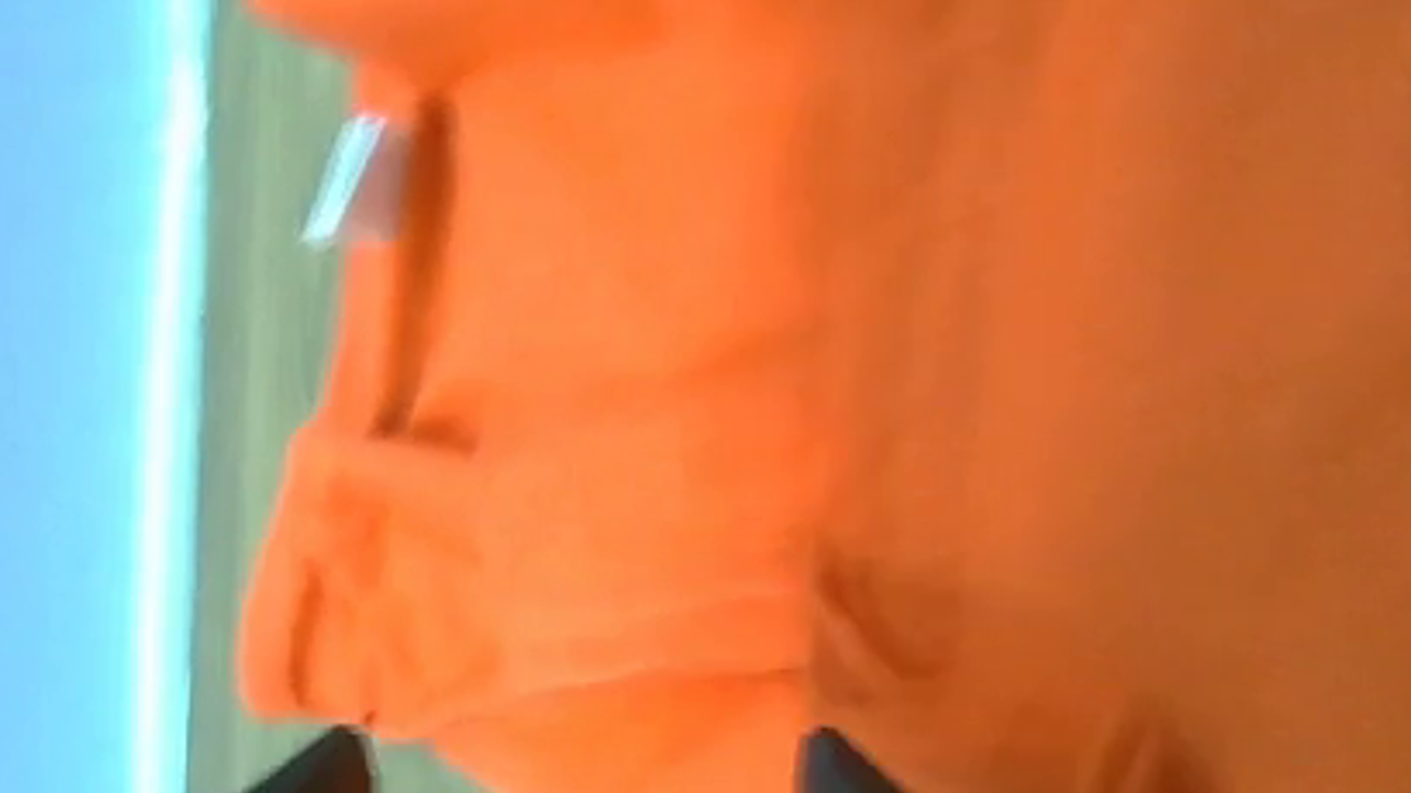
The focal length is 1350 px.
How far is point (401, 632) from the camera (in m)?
0.287
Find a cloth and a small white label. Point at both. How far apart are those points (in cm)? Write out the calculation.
Cloth: at (1053, 280), depth ≈ 17.1 cm
Small white label: at (363, 177), depth ≈ 26.6 cm
Gap across the image ≈ 11.5 cm
Depth gap = 26.6 - 17.1 = 9.5 cm
Distance = √(gap across the image² + depth gap²) = √(11.5² + 9.5²) = 14.9 cm
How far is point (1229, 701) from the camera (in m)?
0.163
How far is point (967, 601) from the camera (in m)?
0.186
